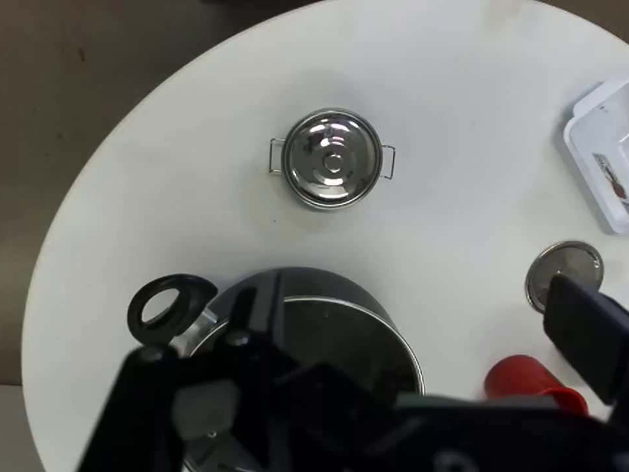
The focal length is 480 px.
What's the as-the-crow-flies distance from the surface at (465,183) to the surface at (169,357)? Reply in plain English.
=> approx 496 millimetres
The surface at (72,93) and the surface at (83,446): which of them is farther from the lens? Reply in plain English.
=> The surface at (72,93), I'd say.
Which one is farther, camera-wise: the surface at (169,357) or the surface at (616,142)? Reply in plain English.
=> The surface at (616,142) lies farther out.
Estimate the camera's range to the surface at (227,20). Reply in plain English.
=> Close to 1212 millimetres.
I want to know how far the surface at (87,52) is from the camera. Reply in plain English.
=> The surface at (87,52) sits about 1206 millimetres away.
